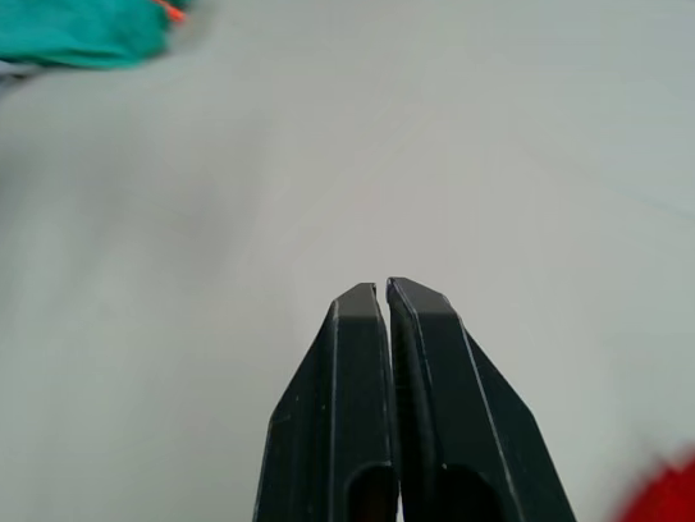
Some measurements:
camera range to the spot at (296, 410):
0.07 metres
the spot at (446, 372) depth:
0.07 metres
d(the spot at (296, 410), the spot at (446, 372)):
0.02 metres
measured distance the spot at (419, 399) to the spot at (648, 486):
0.17 metres
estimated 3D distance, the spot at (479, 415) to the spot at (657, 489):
0.16 metres
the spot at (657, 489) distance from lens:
0.18 metres
